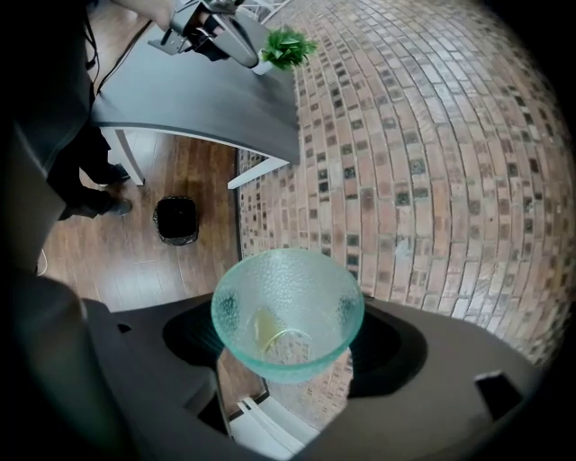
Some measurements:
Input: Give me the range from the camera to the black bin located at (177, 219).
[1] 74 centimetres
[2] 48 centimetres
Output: 1
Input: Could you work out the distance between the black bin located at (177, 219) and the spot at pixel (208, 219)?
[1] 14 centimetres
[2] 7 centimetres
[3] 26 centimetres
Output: 3
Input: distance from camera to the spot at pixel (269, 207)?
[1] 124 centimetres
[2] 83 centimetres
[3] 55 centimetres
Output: 2
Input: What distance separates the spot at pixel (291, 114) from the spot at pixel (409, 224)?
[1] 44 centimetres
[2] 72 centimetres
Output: 2
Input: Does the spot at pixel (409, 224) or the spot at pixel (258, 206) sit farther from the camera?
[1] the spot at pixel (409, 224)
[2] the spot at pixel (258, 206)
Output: 2
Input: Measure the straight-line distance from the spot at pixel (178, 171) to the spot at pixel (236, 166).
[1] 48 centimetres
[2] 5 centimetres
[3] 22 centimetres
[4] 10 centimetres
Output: 1
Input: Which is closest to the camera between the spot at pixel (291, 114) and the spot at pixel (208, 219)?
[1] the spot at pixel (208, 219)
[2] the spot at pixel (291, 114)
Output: 2
